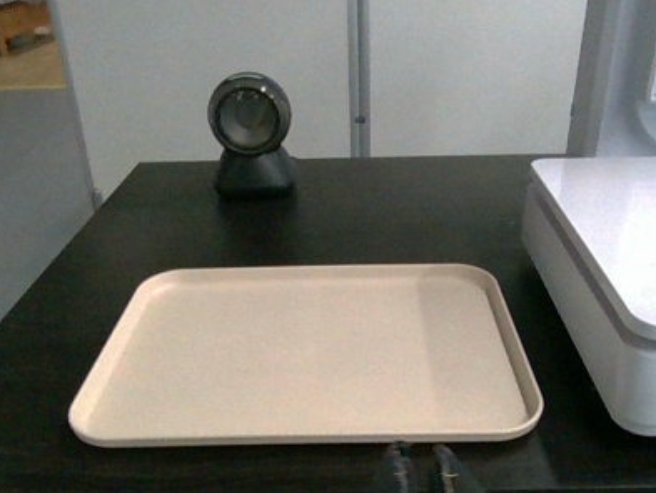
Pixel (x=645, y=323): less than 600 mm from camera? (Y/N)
Y.
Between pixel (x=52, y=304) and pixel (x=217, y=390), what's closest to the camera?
pixel (x=217, y=390)
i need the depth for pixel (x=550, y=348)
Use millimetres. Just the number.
485
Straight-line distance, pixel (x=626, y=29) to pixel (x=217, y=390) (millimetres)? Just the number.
490
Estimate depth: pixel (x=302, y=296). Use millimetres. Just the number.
575
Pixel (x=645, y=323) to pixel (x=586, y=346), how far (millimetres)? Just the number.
80
